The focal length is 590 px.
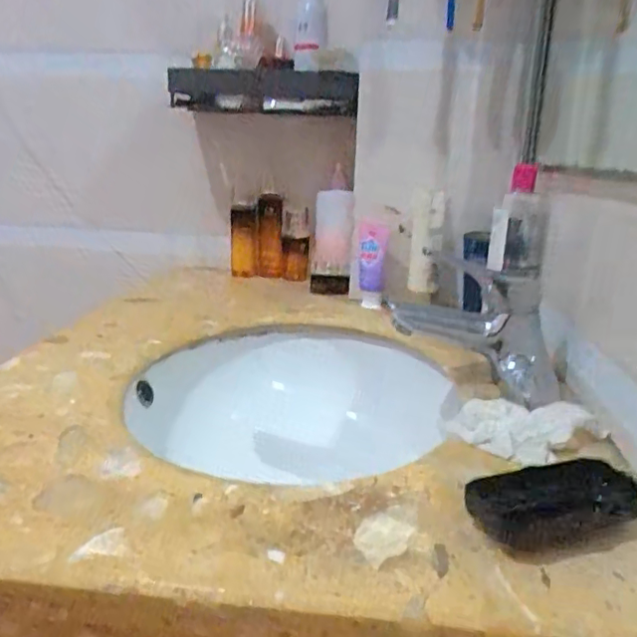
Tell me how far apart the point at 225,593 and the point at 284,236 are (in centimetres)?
75.1

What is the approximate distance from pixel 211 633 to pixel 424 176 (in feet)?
3.521

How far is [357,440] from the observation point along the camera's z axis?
2.458 feet

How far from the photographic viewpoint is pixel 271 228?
3.294 feet

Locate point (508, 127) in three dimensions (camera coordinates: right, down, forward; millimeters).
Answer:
(325, -326, 1002)

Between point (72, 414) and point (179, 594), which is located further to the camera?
point (72, 414)

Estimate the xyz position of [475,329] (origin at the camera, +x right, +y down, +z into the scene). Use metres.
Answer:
(0.154, 0.011, 0.574)

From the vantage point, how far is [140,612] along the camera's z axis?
0.317m

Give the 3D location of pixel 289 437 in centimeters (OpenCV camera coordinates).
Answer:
(-3.9, 15.7, 77.4)

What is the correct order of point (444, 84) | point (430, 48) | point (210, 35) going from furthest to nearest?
1. point (210, 35)
2. point (444, 84)
3. point (430, 48)

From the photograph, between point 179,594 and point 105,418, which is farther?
point 105,418

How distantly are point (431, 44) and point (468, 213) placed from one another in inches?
15.52

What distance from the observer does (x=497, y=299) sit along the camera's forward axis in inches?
22.29

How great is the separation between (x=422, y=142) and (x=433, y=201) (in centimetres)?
37.4

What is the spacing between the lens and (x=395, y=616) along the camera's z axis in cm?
29.7

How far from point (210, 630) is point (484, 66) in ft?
2.492

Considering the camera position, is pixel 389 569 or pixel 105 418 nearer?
pixel 389 569

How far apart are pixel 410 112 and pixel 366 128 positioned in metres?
0.145

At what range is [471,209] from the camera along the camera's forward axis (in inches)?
42.17

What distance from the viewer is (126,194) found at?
105.3 centimetres

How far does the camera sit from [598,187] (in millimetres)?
507

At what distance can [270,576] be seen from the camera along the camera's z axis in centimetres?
31.8

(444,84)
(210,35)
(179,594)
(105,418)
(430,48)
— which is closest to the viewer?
(179,594)
